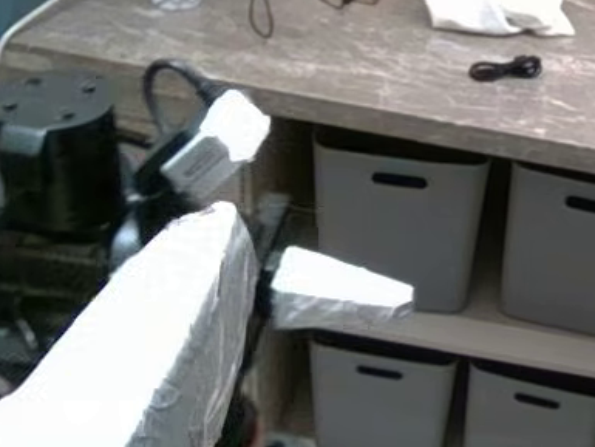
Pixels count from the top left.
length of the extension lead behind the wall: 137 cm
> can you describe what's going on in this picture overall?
white-wrapped gripper parts and some dark machinery fill the left and lower part of the view, in front of a counter with a stone-like pattern. a few bits sit on the counter, including a coiled black cable and something white. below it are shelves holding plain light grey bins with dark handle slots.
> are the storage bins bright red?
no, they're light grey
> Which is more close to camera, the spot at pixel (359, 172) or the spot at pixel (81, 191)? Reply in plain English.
Going with the spot at pixel (81, 191).
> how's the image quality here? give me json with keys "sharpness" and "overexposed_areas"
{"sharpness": "somewhat soft", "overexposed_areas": "the white wrapped parts in the foreground"}
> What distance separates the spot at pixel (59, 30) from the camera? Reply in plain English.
Roughly 142 cm.
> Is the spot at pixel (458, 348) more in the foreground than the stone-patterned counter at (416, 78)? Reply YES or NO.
NO
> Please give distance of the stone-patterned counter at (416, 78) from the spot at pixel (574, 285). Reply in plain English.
I'd say 40 cm.
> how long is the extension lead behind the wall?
137 cm
